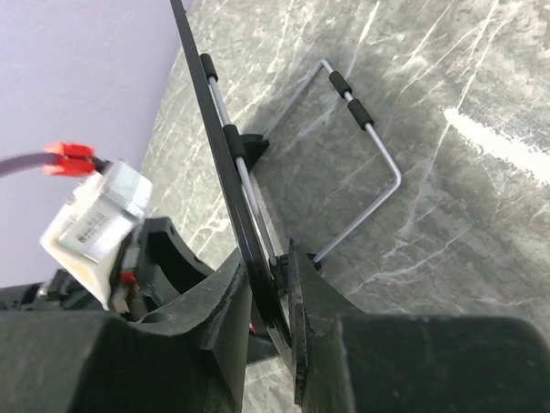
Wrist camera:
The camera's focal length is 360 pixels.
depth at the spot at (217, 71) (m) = 0.508
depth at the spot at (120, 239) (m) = 0.182
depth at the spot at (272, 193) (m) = 0.363
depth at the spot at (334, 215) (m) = 0.289
